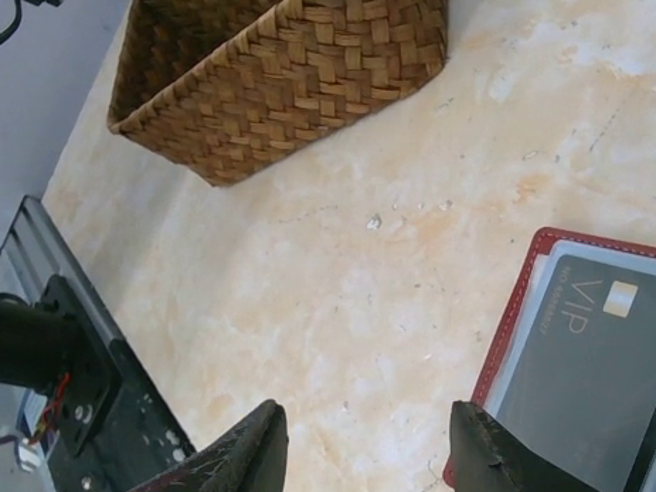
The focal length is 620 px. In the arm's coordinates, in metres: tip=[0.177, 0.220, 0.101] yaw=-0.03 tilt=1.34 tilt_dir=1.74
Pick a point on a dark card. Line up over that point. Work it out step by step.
Dark card: pixel (605, 359)
Spot straight below the gripper: (543, 462)
Offset right in the picture ≈ 0.030 m
Offset up in the picture ≈ 0.028 m
Picture right, in the arm's axes = (cos(yaw), sin(yaw)) = (cos(-0.03), sin(-0.03)) = (1.000, -0.030)
Picture up, in the arm's axes = (-sin(yaw), cos(yaw)) = (0.030, 1.000)
Move = offset right * picture right + offset up * picture up = 0.030 * (1.000, -0.030) + 0.028 * (0.030, 1.000) = (0.031, 0.027) m
Target = tip + move = (0.177, 0.220) + (0.031, 0.027) = (0.208, 0.247) m
Length of the move = sqrt(0.031^2 + 0.027^2) = 0.041 m
Lined up to begin with (within 0.02 m)? 0.041 >= 0.02, so no
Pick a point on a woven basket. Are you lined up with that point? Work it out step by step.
Woven basket: pixel (259, 61)
Spot straight below the gripper: (543, 462)
Offset right in the picture ≈ -0.090 m
Offset up in the picture ≈ 0.188 m
Picture right, in the arm's axes = (cos(yaw), sin(yaw)) = (cos(-0.03), sin(-0.03)) = (1.000, -0.030)
Picture up, in the arm's axes = (-sin(yaw), cos(yaw)) = (0.030, 1.000)
Move = offset right * picture right + offset up * picture up = -0.090 * (1.000, -0.030) + 0.188 * (0.030, 1.000) = (-0.084, 0.191) m
Target = tip + move = (0.177, 0.220) + (-0.084, 0.191) = (0.093, 0.411) m
Length of the move = sqrt((-0.084)^2 + 0.191^2) = 0.209 m
Lined up (within 0.02 m)? 0.209 >= 0.02, so no
